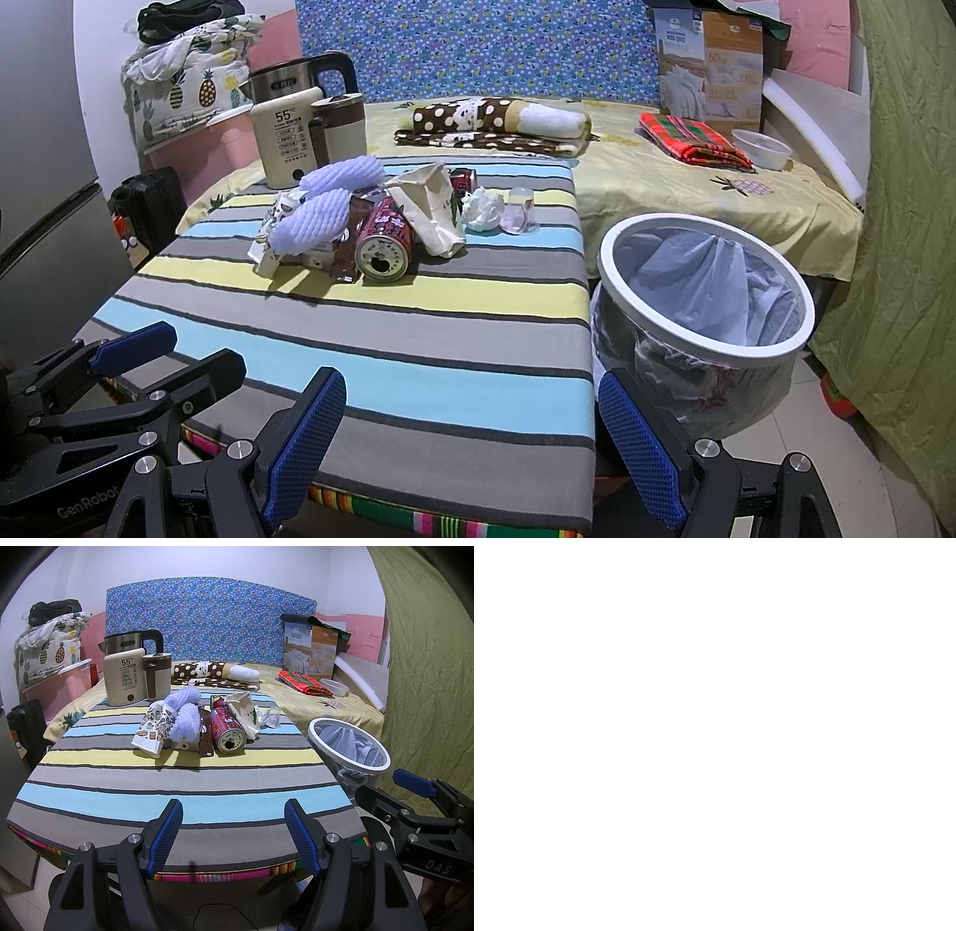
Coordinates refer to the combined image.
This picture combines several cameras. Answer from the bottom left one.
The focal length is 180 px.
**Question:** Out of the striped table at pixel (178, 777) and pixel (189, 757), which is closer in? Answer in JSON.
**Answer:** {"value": "striped table at pixel (178, 777)"}

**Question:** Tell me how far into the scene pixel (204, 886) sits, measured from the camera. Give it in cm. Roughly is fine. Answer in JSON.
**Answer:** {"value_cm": 51}

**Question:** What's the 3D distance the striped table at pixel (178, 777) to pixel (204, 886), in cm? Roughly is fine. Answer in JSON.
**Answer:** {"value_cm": 50}

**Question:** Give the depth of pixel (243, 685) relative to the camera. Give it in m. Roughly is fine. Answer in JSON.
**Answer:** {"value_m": 0.88}

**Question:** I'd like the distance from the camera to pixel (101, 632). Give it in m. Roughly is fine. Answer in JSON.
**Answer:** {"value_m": 0.98}

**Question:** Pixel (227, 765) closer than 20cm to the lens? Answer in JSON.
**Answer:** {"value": false}

